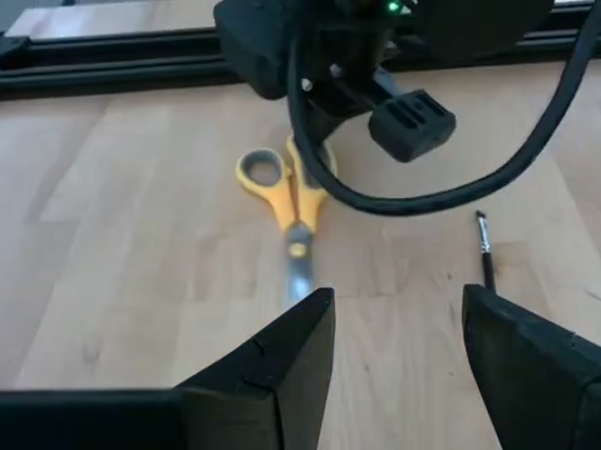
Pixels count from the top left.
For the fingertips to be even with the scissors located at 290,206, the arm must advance 192 mm.
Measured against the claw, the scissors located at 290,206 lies left.
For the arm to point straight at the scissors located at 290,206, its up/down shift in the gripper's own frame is 32 mm down.
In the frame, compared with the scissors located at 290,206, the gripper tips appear lower.
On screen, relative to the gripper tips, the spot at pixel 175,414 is lower.
